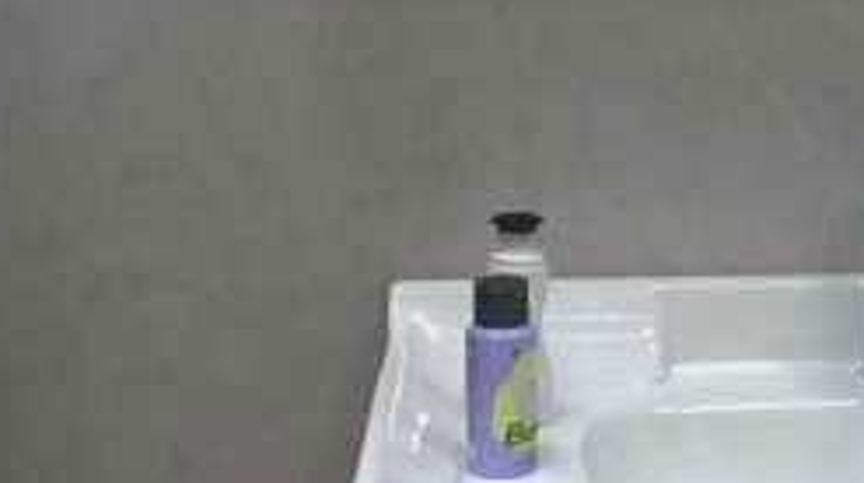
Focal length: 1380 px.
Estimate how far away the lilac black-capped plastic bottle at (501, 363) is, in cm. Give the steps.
True span: about 11.4 cm
Endpoints: (501, 274), (501, 477)
Span in the image = 477 - 274 = 203 px
Distance from the camera = focal length * true span / span in the image = 1380 * 11.4 / 203 = 77.5 cm
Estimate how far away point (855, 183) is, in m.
1.003
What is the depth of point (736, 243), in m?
1.007
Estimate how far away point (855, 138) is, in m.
0.996
